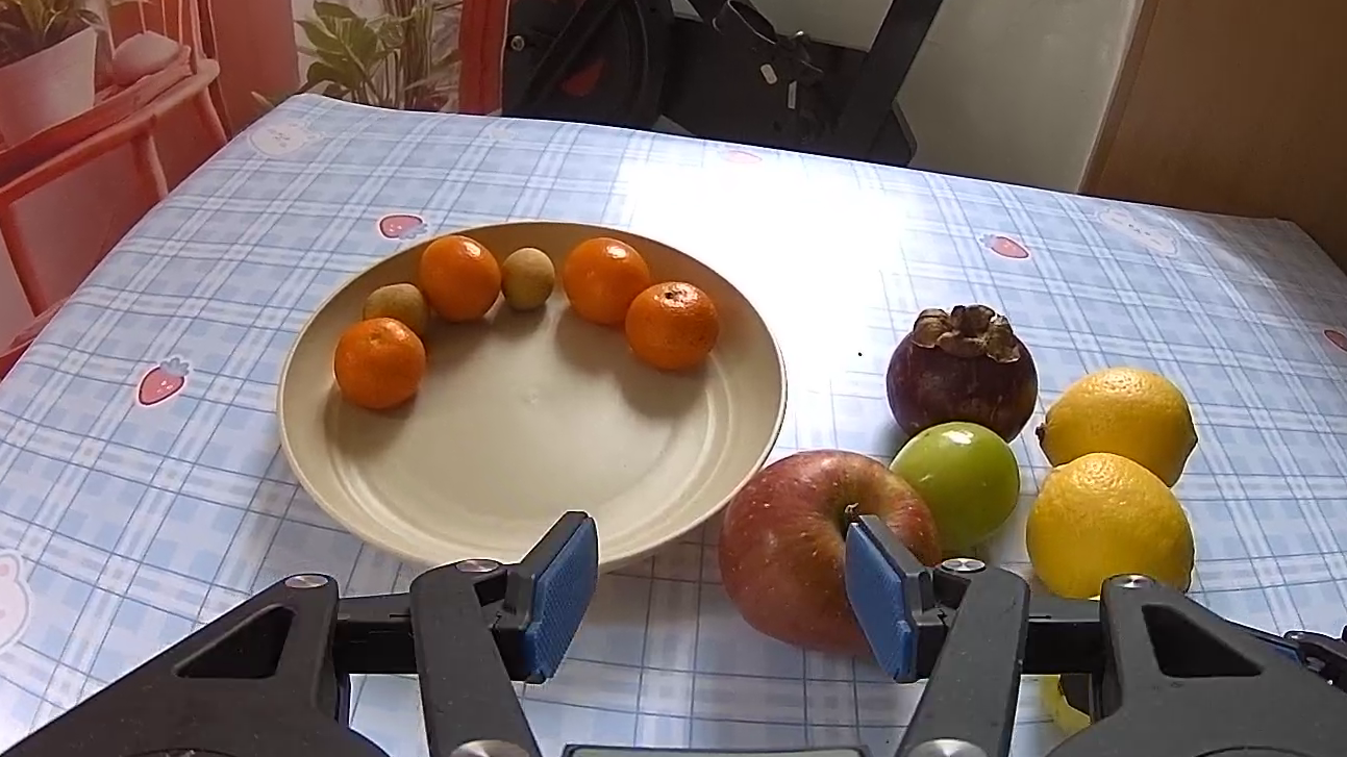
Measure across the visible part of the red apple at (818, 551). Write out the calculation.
True size ≈ 6.0 cm
Opposite edges: (757, 629), (886, 468)
Size in pixels = sqrt((886 - 757)^2 + (629 - 468)^2) = 206 px
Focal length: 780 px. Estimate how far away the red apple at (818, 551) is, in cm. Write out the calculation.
Distance = focal length * true size / size in pixels = 780 * 6.0 / 206 = 22.7 cm
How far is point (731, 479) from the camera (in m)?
0.266
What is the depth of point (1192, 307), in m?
0.426
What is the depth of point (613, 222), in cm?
42.1
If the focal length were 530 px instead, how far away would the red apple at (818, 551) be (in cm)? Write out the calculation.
Distance = focal length * true size / size in pixels = 530 * 6.0 / 206 = 15.4 cm
